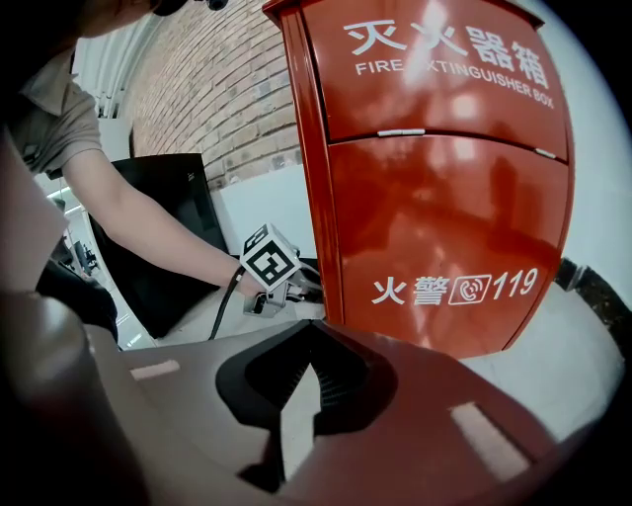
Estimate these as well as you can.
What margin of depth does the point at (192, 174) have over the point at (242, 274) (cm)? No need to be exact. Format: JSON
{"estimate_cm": 18}
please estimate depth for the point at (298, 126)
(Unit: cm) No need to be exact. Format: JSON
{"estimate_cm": 11}
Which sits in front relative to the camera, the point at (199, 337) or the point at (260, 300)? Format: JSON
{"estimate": "point at (260, 300)"}
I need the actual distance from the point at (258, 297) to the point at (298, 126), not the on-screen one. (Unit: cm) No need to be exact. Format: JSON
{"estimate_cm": 25}
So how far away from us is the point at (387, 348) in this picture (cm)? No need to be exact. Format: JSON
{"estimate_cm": 6}
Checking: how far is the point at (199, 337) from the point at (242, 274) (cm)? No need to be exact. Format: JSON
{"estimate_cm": 31}
